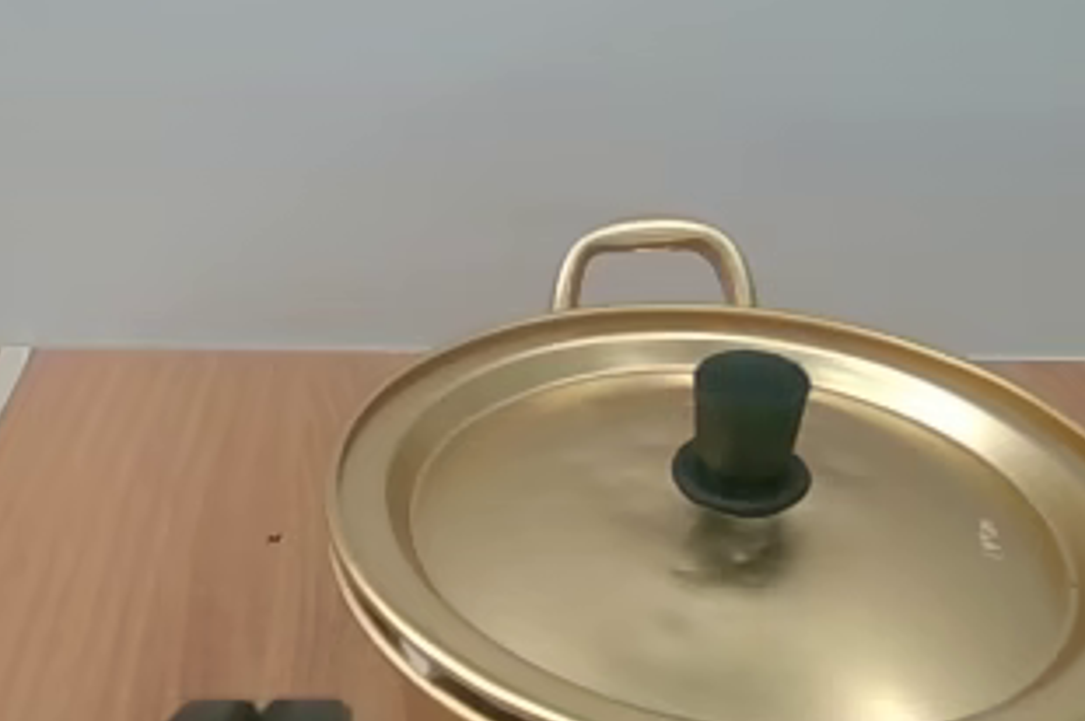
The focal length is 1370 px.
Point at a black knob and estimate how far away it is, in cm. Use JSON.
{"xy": [740, 470], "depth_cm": 26.9}
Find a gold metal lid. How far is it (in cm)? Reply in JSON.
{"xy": [971, 586], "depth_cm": 25.5}
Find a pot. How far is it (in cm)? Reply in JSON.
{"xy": [761, 610], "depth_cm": 24.6}
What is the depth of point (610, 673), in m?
0.23
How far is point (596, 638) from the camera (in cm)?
24.3
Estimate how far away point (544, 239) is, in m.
0.47
